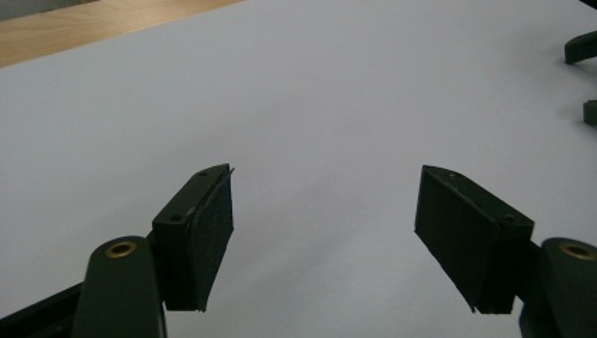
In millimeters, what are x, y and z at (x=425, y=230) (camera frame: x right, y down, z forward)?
(39, 19, 94)

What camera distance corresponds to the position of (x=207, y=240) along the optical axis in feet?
0.259

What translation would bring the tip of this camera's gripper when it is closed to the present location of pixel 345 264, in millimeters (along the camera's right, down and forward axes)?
(17, 46, 59)

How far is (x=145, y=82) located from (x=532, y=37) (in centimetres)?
38.0

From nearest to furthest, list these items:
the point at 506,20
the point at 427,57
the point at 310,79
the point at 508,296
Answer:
the point at 508,296 < the point at 310,79 < the point at 427,57 < the point at 506,20

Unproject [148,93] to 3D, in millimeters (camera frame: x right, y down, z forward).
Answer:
(-107, -54, 217)

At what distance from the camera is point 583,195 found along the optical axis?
0.719 ft

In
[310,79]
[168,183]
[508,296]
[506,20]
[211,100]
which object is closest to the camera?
[508,296]

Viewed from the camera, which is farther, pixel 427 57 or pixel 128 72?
pixel 427 57

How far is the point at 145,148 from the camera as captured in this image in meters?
0.195

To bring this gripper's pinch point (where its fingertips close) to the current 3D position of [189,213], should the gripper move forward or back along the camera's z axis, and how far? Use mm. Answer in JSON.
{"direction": "back", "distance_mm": 42}

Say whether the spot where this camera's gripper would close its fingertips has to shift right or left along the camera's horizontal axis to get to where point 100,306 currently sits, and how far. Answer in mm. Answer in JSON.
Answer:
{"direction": "left", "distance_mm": 44}

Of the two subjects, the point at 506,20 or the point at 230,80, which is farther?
the point at 506,20

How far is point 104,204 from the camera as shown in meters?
0.173

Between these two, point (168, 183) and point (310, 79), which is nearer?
point (168, 183)

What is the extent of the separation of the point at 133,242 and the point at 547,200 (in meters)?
0.256

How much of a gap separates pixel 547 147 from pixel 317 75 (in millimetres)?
191

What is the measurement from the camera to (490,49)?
0.981 feet

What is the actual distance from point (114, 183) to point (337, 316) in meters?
0.147

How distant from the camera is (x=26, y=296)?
0.145 m

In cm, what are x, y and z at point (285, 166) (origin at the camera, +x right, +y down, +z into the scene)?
(-0.9, -0.2, 20.1)

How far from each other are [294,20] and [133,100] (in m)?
0.160

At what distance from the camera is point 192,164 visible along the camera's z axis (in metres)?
0.193

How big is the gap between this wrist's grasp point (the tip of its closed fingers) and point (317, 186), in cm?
8.3

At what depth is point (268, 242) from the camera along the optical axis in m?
0.174

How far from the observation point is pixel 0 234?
15.8 cm

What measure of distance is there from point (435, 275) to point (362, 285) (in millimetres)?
45
